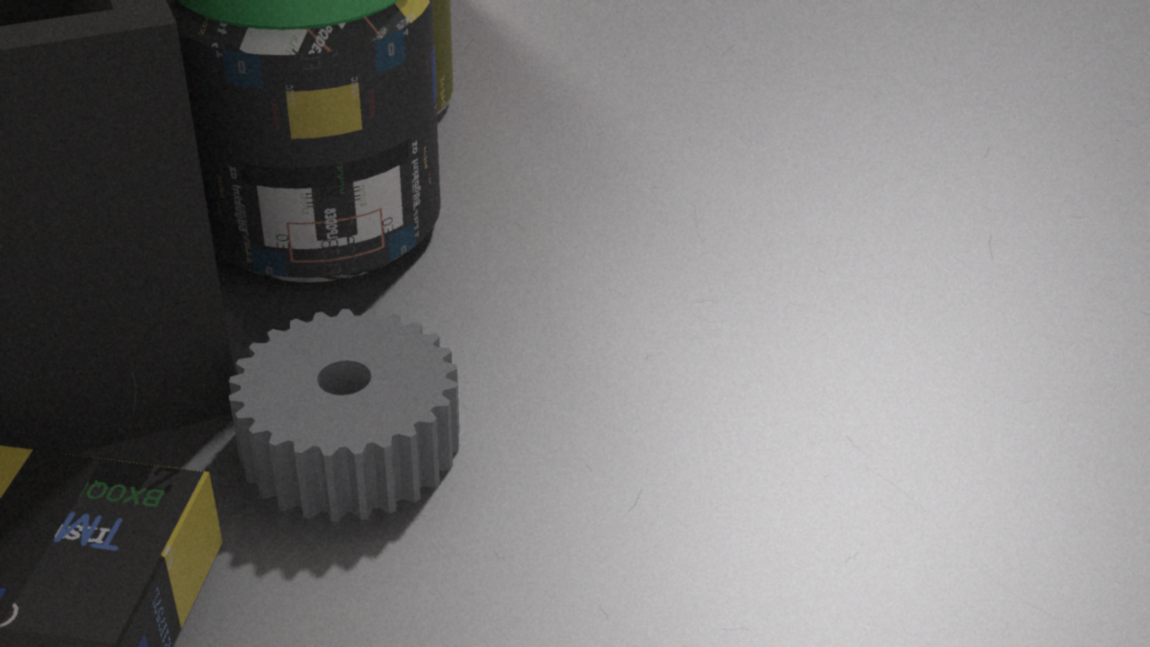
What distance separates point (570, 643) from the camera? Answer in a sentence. It's about 33.2 cm away.
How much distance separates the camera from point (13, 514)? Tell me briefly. Roughly 32.4 cm.
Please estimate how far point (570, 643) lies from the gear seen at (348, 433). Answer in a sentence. It's about 7.8 cm.
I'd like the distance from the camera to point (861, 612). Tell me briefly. 34.2 cm or so.
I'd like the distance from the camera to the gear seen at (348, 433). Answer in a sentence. I'd say 35.3 cm.
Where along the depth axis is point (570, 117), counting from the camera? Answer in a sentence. It's roughly 53.1 cm from the lens.
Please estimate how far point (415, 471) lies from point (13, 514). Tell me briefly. Just about 9.7 cm.
